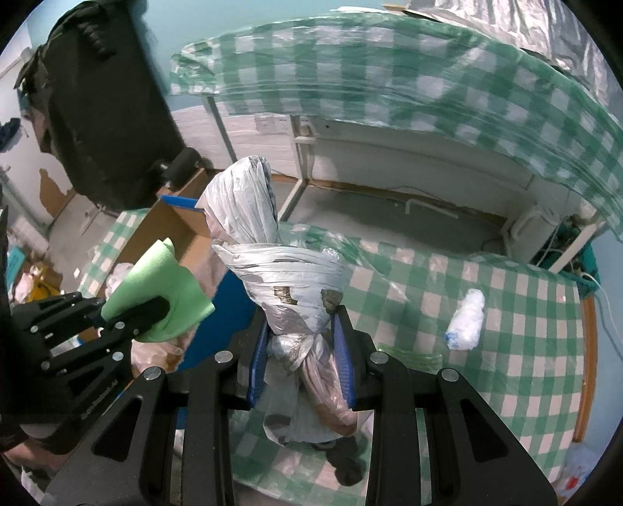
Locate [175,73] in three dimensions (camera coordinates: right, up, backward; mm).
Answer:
(-259, 367, -341)

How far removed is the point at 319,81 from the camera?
27.8 centimetres

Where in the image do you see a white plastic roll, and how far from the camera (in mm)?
(467, 318), 254 mm

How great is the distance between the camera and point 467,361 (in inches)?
10.11

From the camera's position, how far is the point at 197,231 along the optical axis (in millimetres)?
435

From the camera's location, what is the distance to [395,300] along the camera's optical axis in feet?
1.06

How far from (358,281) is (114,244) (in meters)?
0.60

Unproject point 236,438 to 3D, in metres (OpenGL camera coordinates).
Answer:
(-0.083, -0.237, -0.231)

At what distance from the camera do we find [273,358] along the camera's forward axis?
98 mm

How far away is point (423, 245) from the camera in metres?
0.78

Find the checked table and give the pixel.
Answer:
[506,350]

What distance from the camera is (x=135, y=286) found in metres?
0.13

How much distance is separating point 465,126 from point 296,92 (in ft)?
0.81

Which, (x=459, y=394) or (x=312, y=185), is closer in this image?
(x=459, y=394)

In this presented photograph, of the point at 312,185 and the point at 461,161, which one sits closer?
the point at 461,161

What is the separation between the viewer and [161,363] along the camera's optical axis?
25.8 cm

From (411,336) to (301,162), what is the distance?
0.81m

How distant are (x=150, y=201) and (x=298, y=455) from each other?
119.6cm

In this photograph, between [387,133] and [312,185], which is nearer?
[387,133]
